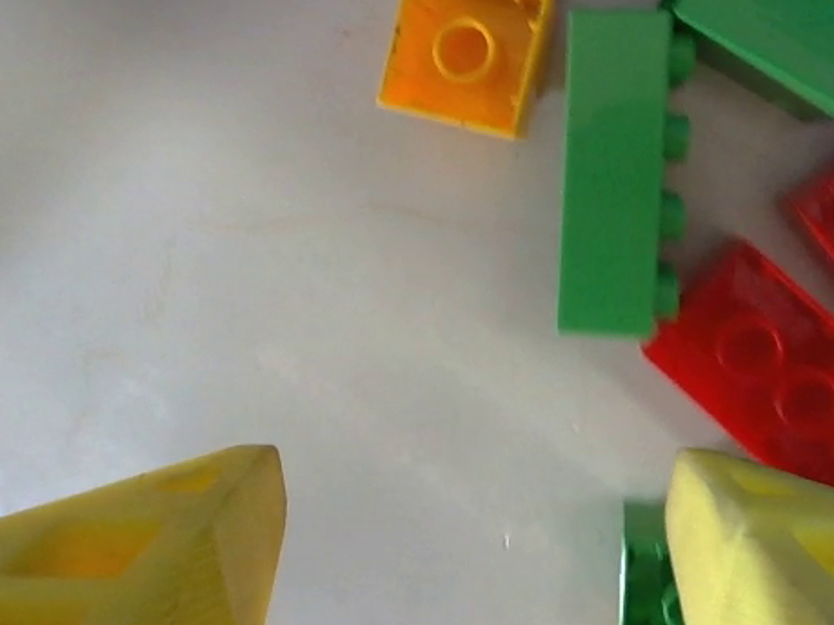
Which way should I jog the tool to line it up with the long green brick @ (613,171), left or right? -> Right.
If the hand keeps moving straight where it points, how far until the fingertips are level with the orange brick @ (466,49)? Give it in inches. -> Roughly 3.4 in.
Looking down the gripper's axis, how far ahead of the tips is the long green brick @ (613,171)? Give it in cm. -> Roughly 6.0 cm.
